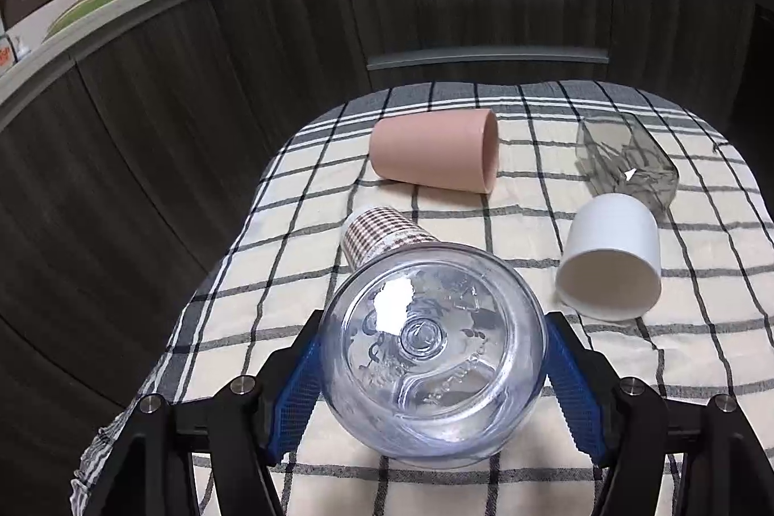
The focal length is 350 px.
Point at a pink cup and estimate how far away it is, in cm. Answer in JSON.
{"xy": [433, 148], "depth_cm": 28.0}
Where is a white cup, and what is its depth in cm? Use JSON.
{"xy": [610, 271], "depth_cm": 18.5}
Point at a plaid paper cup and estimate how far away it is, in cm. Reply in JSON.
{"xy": [373, 230], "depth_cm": 21.7}
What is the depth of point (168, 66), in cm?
54.9
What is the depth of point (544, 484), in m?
0.147
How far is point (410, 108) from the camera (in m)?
0.448
